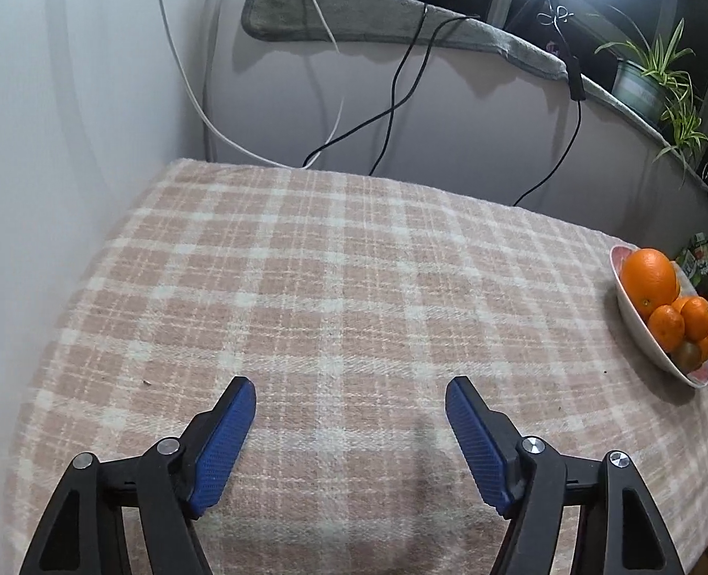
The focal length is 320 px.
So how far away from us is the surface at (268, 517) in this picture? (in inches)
3.8 inches

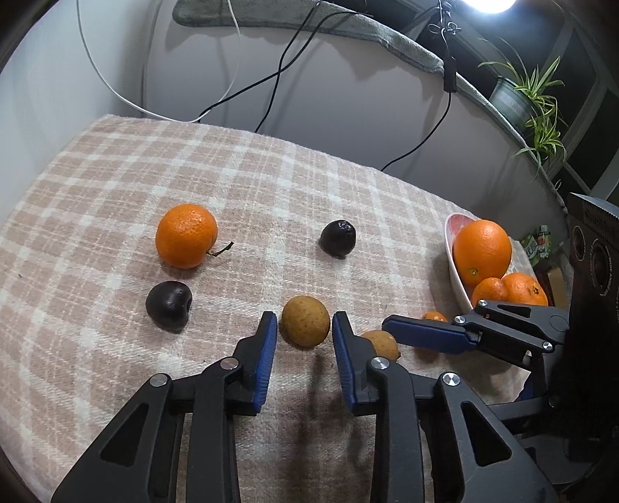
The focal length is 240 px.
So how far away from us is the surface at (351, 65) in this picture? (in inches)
10.9 inches

